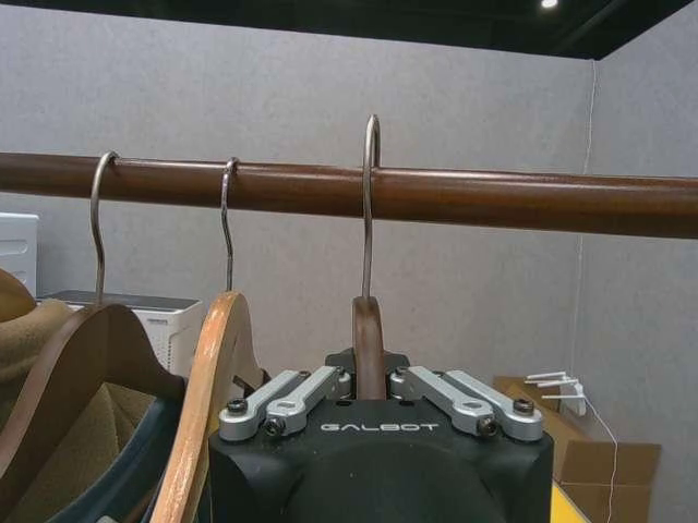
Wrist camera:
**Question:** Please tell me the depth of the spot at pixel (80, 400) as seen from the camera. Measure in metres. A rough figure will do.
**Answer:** The camera is 0.22 metres from the spot at pixel (80, 400).

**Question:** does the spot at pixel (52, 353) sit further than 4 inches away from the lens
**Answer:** Yep

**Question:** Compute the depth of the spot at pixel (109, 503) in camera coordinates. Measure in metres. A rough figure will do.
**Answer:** The camera is 0.27 metres from the spot at pixel (109, 503).

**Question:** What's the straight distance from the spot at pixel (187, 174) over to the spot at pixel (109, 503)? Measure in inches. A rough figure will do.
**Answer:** Roughly 9 inches.

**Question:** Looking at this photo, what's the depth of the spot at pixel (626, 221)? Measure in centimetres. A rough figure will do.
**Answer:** 17 centimetres or so.

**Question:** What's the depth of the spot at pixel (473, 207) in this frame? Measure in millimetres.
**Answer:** I'd say 186 millimetres.

